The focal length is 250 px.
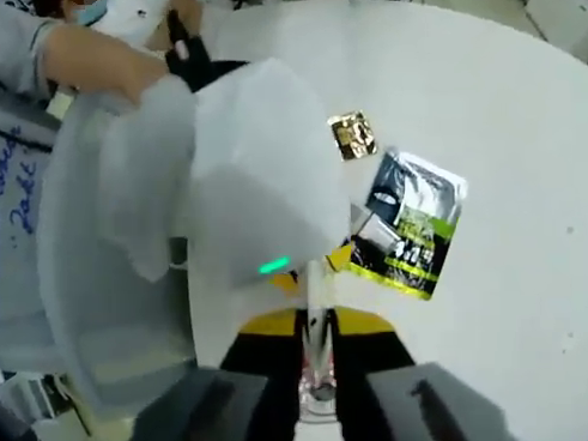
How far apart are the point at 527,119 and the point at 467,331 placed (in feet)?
1.18

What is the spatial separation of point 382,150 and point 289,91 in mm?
243

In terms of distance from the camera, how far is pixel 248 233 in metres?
0.07

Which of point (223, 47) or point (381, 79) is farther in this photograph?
point (223, 47)

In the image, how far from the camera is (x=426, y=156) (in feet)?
0.92

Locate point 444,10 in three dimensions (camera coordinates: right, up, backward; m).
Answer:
(0.301, 0.430, -0.309)

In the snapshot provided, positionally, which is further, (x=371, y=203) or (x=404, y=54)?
(x=404, y=54)

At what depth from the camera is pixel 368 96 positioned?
300 mm

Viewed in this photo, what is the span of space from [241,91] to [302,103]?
0.02 m

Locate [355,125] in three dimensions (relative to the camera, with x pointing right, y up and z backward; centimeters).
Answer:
(7.6, 12.0, -29.5)

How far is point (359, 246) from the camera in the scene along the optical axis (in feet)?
0.89

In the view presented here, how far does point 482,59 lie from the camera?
28.5 centimetres

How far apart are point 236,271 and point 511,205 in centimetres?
36.2

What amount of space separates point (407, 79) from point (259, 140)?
0.34 m

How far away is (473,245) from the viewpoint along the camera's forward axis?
0.26 metres

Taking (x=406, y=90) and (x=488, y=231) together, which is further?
(x=406, y=90)

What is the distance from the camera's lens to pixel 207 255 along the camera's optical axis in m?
0.08

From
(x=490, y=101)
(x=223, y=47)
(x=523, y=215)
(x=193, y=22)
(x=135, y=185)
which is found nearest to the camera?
(x=135, y=185)

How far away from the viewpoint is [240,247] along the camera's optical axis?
74 mm

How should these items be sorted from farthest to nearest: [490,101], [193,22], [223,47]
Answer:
[193,22]
[223,47]
[490,101]

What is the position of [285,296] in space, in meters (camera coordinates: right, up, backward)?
(-0.011, -0.086, -0.276)

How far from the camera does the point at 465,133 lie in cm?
27.5

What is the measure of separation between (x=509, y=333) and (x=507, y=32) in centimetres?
61.4
